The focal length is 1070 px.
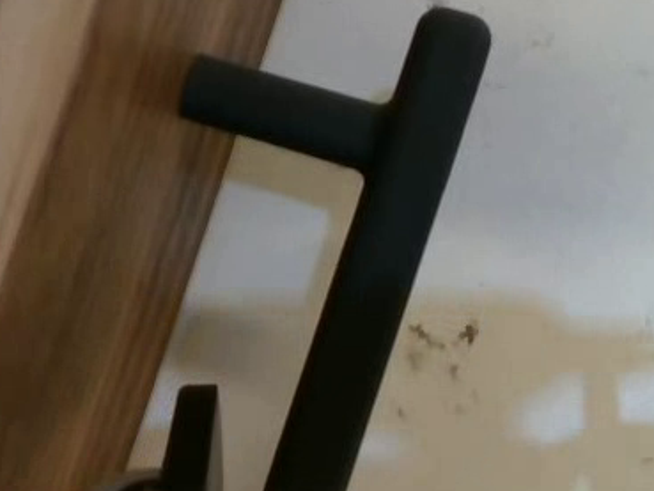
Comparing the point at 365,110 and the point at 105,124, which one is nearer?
the point at 105,124

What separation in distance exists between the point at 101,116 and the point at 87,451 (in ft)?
0.285

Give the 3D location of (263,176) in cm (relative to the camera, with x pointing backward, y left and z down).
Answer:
(-28.0, 1.7, -1.8)

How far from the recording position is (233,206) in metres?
0.281

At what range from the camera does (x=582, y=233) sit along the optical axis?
0.268 meters

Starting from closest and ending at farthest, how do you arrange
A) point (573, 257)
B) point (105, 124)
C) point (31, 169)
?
point (31, 169) < point (105, 124) < point (573, 257)

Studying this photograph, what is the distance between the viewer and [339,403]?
0.203m

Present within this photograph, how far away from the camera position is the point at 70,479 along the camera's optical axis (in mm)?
226

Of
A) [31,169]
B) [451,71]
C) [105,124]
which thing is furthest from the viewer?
[451,71]

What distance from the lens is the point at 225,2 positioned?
9.12 inches

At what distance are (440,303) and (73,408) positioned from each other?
100 mm

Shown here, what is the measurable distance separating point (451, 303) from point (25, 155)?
5.41 inches

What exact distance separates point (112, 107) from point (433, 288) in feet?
0.377

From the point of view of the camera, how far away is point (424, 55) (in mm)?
206

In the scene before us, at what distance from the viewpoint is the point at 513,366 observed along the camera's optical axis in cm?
26.7

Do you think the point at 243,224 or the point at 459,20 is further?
the point at 243,224

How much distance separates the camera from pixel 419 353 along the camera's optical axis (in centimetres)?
27.0

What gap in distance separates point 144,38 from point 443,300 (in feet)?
0.378

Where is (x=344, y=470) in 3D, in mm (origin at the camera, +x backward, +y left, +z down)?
(-204, -3, 43)

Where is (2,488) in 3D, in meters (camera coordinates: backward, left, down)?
(-0.188, 0.057, 0.043)

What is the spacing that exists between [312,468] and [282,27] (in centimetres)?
13.1

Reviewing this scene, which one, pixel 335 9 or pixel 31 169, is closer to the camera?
pixel 31 169

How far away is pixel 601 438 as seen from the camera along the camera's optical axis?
262 millimetres
